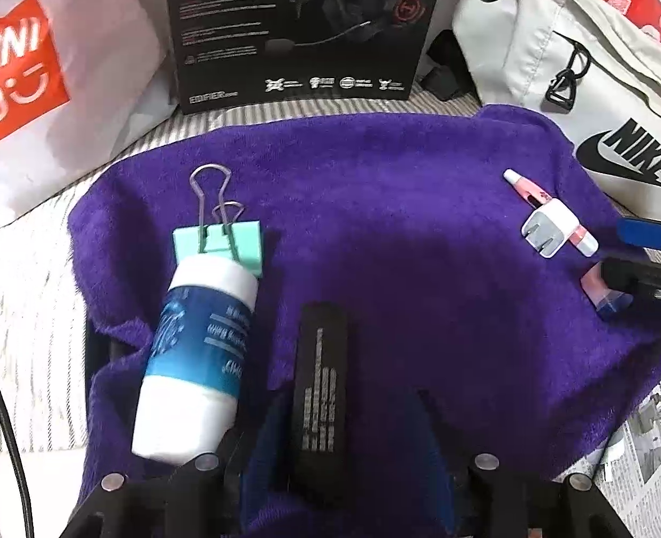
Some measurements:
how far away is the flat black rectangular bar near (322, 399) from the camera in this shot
11.3 cm
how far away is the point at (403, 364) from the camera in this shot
13.5 cm
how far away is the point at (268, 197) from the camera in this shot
18.3 cm
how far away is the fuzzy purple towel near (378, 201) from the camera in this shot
18.9 cm
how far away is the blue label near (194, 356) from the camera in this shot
9.6 cm
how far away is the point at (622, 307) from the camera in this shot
14.5 cm
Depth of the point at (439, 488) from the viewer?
6.9 cm
